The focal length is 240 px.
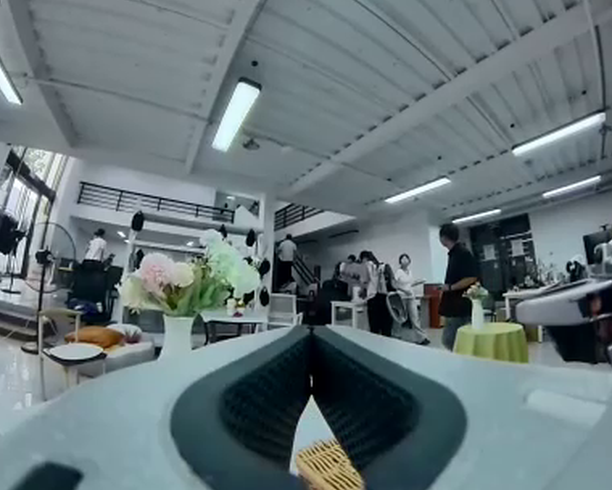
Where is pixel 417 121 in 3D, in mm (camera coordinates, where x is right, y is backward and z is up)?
(1308, -2420, 1398)

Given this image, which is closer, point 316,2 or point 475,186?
point 316,2

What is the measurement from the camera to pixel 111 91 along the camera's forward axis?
1.93 meters

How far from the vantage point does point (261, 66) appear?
6.034 ft

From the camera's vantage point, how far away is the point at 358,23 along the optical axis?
1374mm

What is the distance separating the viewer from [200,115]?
2272 millimetres

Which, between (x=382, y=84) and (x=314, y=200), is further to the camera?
(x=314, y=200)

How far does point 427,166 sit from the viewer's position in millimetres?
3623

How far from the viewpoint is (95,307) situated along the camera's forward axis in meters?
2.63

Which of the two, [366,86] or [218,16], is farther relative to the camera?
[366,86]

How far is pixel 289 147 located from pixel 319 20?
1.67 meters

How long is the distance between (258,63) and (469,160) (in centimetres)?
346.9

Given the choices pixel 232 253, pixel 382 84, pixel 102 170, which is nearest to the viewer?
pixel 232 253

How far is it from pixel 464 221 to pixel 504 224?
1047 millimetres

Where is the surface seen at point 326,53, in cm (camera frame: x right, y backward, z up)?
(17.3, -169.3, 163.2)

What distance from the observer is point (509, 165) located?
10.837 feet

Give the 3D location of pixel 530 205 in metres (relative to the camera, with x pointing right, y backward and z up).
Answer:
(5.172, -4.339, 0.723)

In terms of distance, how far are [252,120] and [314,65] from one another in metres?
1.10

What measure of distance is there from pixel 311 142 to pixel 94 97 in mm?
2844

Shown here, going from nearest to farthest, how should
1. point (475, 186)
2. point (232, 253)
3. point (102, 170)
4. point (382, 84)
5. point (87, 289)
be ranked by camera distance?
point (232, 253)
point (382, 84)
point (87, 289)
point (475, 186)
point (102, 170)

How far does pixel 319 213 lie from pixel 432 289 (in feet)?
9.87

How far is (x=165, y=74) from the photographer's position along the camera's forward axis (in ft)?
6.00

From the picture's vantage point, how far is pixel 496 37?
1.26 metres
